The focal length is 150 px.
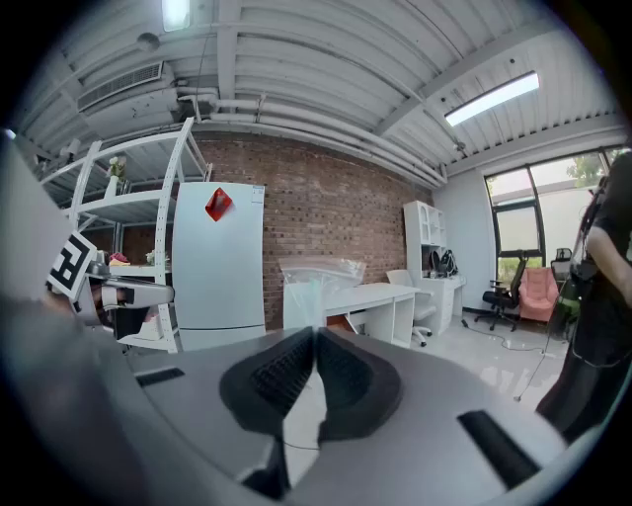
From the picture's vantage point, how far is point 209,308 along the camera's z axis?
2.272 feet

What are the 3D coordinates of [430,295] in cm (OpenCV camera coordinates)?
(152.3, 53.8, 171.2)

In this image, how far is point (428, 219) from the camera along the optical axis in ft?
6.64

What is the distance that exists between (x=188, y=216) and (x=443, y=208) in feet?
12.82

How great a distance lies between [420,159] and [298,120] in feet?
7.90

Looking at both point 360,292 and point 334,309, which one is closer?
point 334,309

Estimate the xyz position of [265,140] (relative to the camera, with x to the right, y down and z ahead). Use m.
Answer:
(-0.618, -1.338, 1.427)

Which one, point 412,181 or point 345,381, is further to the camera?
point 412,181

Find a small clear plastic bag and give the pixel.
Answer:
(317,282)

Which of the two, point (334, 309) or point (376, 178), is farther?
point (376, 178)

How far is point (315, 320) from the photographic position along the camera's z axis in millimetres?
107

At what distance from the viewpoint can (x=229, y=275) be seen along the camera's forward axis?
74.4 centimetres

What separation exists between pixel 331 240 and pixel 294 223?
0.46 m

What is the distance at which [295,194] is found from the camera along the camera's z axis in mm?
1551

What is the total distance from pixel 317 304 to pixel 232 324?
34.38 inches

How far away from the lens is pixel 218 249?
723mm

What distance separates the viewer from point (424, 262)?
2.10 meters

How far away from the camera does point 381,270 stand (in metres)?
2.00
